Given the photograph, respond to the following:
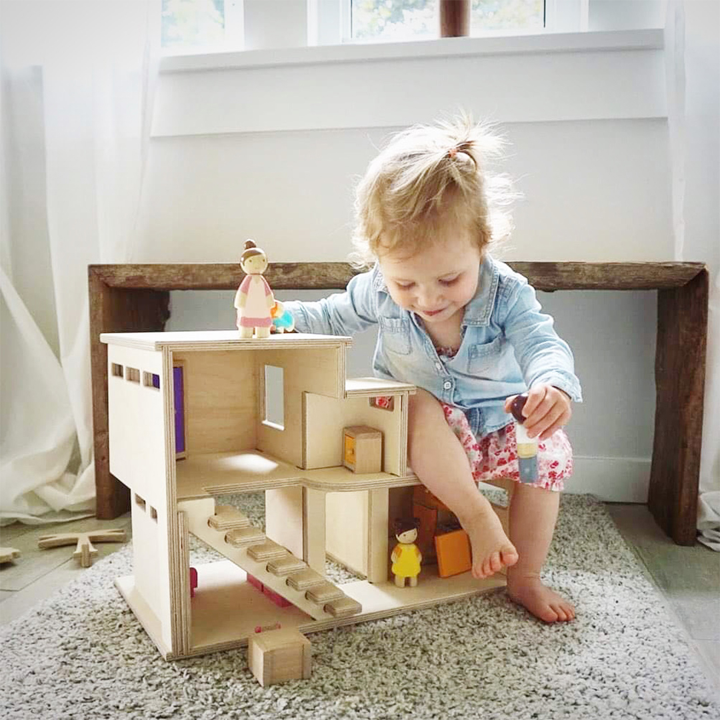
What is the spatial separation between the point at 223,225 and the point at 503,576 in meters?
0.88

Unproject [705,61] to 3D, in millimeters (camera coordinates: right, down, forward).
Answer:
(598, -517, 1261)

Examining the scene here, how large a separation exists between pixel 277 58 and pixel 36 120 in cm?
49

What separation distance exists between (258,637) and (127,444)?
0.30 m

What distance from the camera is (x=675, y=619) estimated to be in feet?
2.93

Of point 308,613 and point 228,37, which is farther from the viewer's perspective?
point 228,37

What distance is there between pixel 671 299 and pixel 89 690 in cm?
107

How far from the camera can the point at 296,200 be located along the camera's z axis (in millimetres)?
1454

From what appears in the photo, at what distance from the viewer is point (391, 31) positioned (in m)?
1.56

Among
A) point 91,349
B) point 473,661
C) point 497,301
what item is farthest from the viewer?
point 91,349

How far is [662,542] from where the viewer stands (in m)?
1.20

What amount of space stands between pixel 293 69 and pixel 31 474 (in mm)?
926

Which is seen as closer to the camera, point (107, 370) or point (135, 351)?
point (135, 351)

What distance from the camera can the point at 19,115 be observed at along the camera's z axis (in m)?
1.43

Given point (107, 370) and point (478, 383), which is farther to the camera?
point (107, 370)

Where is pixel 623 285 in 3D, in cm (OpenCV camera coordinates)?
(43, -12, 118)

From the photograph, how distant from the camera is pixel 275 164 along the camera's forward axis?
1.46 meters

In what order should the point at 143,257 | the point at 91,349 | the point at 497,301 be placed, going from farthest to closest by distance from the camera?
the point at 143,257 → the point at 91,349 → the point at 497,301

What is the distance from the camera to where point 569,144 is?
138cm

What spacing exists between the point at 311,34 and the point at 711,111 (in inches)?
31.0

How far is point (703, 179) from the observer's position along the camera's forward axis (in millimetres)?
1261

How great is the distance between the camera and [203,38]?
1.56 m

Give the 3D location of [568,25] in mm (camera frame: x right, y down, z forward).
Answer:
(423, -678, 1476)
